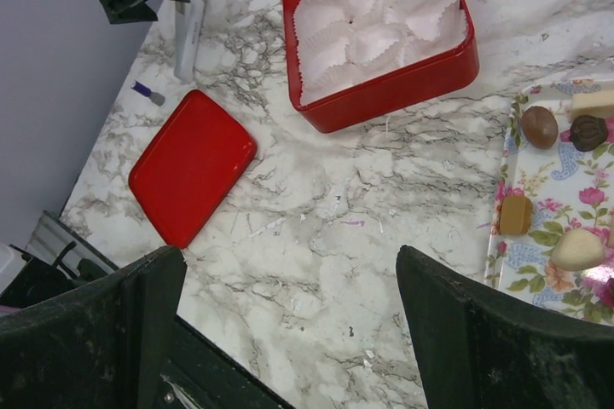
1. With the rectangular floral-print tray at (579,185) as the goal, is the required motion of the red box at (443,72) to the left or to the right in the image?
Right
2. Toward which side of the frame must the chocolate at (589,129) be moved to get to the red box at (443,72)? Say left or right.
Left
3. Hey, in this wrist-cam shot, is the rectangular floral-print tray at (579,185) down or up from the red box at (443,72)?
Down
